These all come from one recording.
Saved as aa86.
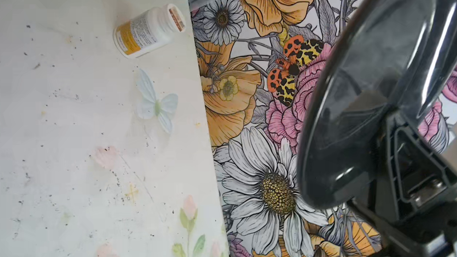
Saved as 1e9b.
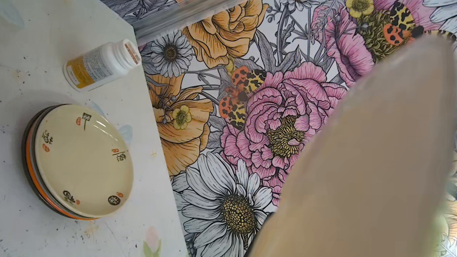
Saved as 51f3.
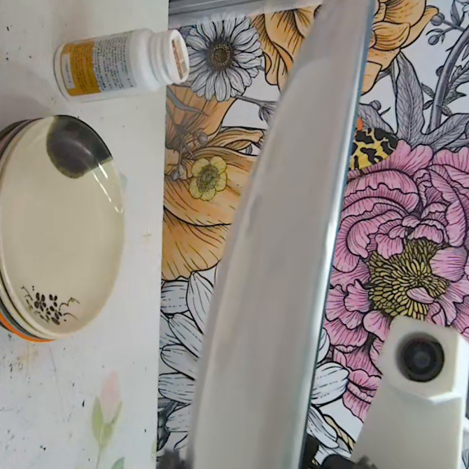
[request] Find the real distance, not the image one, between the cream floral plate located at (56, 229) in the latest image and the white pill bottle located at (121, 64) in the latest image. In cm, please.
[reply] 13.4
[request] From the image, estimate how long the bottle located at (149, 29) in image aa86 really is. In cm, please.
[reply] 11.4
